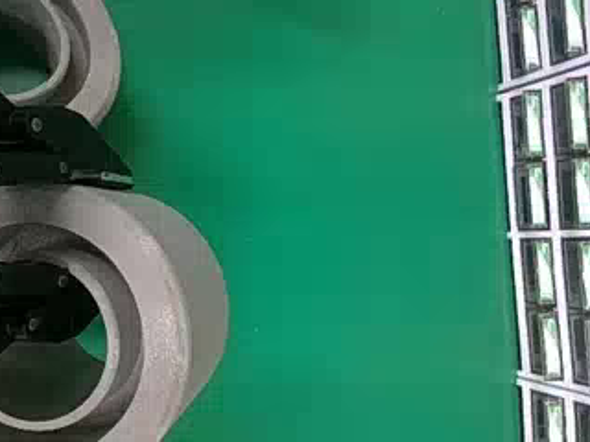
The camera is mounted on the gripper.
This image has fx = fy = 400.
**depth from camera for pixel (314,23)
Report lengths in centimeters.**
31.7 cm

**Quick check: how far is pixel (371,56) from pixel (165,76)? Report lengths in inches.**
7.5 in

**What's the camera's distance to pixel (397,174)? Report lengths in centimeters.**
36.0 cm

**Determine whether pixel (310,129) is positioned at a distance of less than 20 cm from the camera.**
no

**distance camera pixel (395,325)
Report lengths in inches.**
13.7 in

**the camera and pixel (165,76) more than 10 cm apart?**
yes

